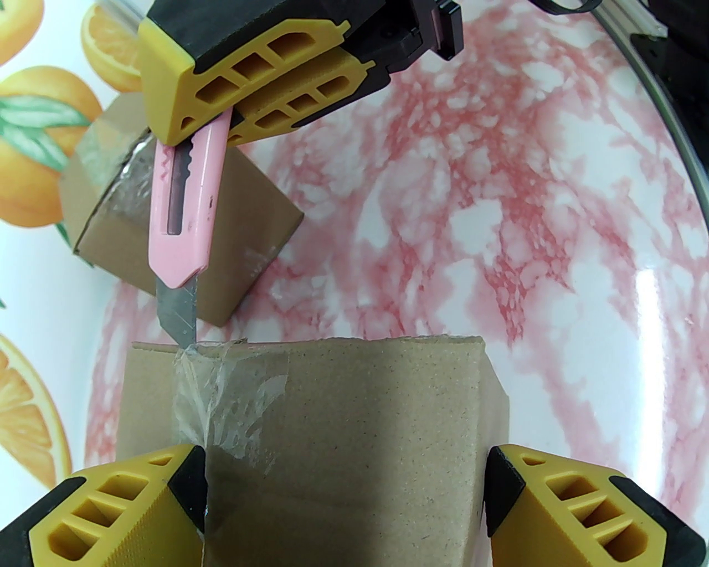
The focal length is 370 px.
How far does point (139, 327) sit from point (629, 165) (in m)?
0.538

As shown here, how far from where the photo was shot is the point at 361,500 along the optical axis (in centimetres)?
7.5

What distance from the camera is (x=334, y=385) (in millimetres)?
87

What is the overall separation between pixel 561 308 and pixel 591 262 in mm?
41

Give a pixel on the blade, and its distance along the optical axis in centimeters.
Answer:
(179, 315), 11.5 centimeters

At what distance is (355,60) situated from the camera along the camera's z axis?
9.3 cm

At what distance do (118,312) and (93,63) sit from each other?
0.438 metres

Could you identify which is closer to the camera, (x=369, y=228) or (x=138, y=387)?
(x=138, y=387)

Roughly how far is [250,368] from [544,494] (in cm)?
8.0

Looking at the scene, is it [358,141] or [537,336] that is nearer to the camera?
[537,336]

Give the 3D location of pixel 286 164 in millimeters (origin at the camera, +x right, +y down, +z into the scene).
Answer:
(-62, -130, 382)

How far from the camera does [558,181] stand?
24.2cm

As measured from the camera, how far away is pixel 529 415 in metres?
0.200

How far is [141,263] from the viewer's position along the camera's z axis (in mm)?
239

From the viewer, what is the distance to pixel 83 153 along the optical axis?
29.0 cm

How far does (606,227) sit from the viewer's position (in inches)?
8.39

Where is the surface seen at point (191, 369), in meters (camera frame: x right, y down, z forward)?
(-0.047, 0.025, 0.105)

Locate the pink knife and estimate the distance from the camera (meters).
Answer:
(185, 210), 0.105 meters

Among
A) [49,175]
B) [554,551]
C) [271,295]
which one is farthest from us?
[49,175]
